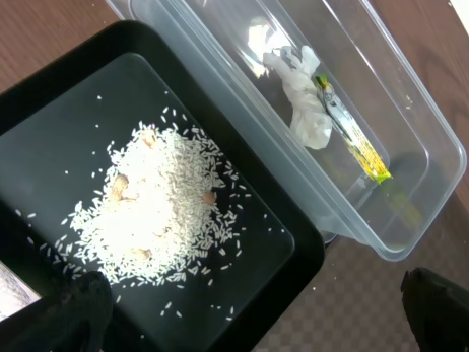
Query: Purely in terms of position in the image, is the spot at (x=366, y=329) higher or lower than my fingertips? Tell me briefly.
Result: The spot at (x=366, y=329) is lower in the image.
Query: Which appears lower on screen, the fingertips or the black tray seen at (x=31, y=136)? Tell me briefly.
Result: In the image, the fingertips appear lower than the black tray seen at (x=31, y=136).
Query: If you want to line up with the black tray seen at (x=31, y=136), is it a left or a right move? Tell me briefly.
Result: Looks like left.
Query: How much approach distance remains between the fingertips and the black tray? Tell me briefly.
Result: 17.1 cm in the pointing direction.
